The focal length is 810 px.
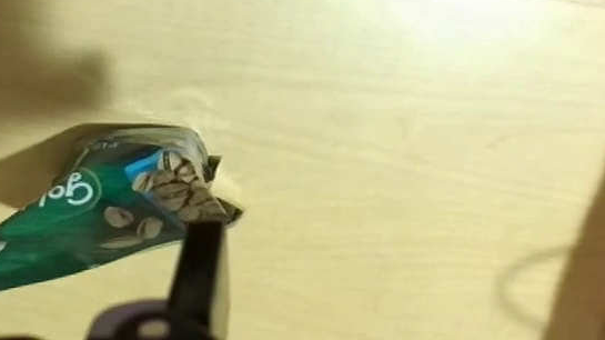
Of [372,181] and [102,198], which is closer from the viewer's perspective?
[102,198]

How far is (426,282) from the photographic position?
0.61 m

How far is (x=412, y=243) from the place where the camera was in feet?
1.97

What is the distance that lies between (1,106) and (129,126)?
0.09 m

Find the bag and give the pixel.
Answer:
(84, 216)

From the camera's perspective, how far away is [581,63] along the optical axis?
1.905 ft

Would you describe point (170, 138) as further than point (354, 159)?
No

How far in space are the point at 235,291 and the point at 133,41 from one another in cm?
19.3

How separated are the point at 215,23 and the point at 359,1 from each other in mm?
98

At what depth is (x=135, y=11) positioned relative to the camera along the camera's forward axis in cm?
54.1

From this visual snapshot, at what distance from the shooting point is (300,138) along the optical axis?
22.63 inches

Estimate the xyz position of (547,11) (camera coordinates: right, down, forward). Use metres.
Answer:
(0.171, -0.110, 0.568)

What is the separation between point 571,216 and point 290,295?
0.713 feet

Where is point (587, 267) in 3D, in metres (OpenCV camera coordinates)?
(0.216, 0.074, 0.619)

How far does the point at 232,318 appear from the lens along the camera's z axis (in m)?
0.60

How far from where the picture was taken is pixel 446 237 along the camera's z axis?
0.60 m

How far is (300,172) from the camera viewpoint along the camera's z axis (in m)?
0.58

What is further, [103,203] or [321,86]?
[321,86]
